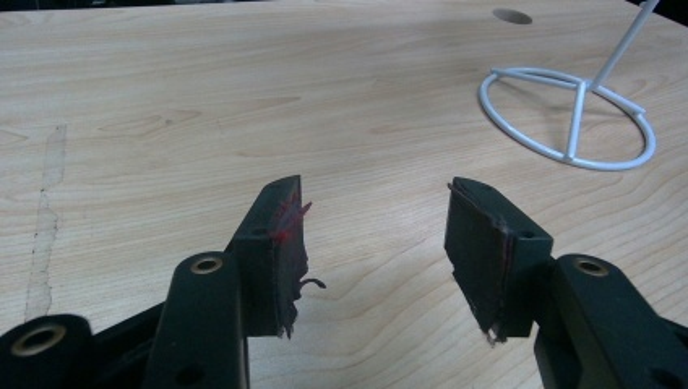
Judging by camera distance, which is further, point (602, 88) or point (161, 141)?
point (602, 88)

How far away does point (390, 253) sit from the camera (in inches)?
7.09

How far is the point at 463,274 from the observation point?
0.313ft

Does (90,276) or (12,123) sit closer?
(90,276)

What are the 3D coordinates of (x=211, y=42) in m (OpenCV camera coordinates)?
(-0.118, -0.136, 0.312)

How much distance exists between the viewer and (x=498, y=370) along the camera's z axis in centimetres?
14.6

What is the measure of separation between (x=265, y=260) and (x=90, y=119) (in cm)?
22.2

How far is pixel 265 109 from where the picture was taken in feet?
0.829

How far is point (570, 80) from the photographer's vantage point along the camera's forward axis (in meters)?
0.323

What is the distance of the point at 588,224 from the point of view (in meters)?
0.207

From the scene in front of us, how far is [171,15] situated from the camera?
340 mm

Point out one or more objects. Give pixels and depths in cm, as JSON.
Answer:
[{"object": "wooden table", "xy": [163, 122], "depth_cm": 23.2}]

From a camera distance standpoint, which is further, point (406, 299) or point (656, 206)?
point (656, 206)

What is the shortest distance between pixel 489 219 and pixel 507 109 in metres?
0.239

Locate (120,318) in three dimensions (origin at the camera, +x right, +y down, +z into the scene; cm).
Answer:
(-9.2, 5.1, 14.5)

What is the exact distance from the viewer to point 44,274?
0.154 meters

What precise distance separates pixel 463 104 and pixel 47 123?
0.291 metres

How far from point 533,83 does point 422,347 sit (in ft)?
0.917
